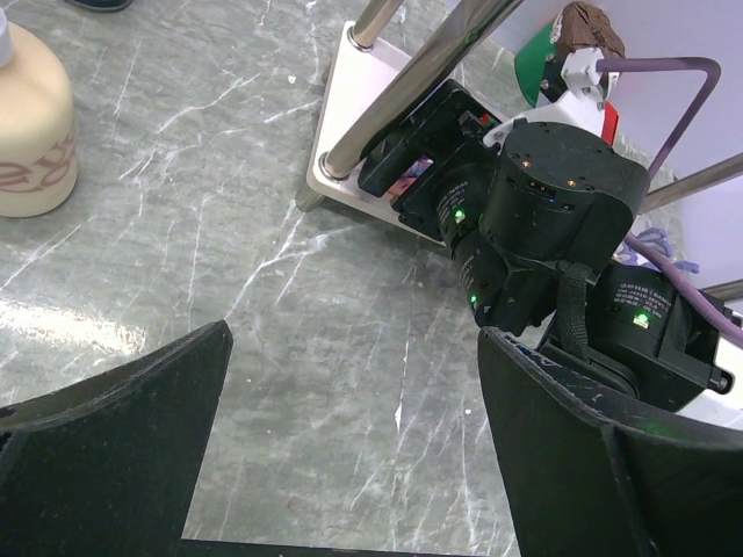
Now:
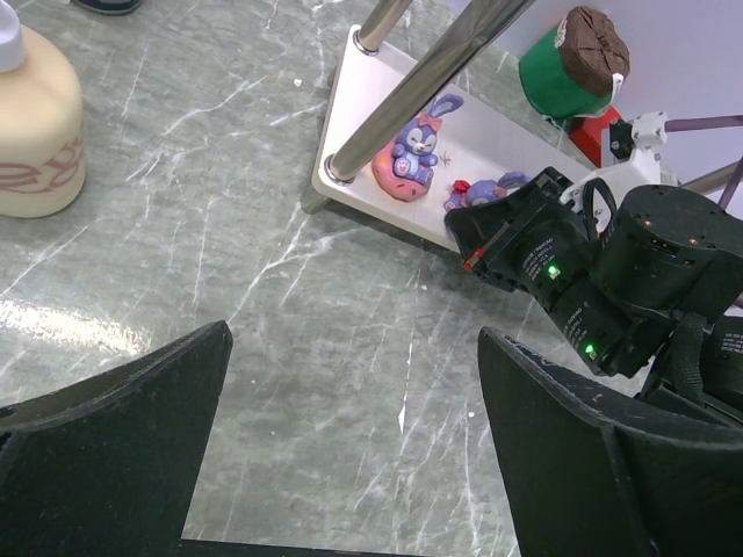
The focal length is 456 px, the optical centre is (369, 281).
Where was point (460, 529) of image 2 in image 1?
[457, 526]
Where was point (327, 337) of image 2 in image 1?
[323, 335]
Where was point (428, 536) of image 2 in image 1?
[426, 533]
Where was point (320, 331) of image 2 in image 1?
[316, 329]
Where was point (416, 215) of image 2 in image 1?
hidden
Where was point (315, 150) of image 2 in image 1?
[309, 147]
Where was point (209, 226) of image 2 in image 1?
[203, 225]
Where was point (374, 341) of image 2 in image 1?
[370, 339]
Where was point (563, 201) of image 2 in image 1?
moved
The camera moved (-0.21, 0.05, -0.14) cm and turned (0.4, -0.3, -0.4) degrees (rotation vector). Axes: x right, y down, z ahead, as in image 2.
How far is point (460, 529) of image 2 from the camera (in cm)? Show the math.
In image 1: (457, 526)
Lens distortion: small
With the camera's turn undone = (457, 526) rotated by (-0.4, 0.3, 0.4) degrees = (458, 531)
Parallax in x = 458 - 460 = -2 px, too small to triangulate
Estimated depth ≈ 43.3 cm
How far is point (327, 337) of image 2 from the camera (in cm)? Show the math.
In image 1: (323, 335)
Lens distortion: small
With the camera's turn undone = (323, 335) rotated by (-0.4, 0.3, 0.4) degrees = (325, 338)
Parallax in x = 325 - 327 = -2 px, too small to triangulate
Estimated depth ≈ 41.9 cm
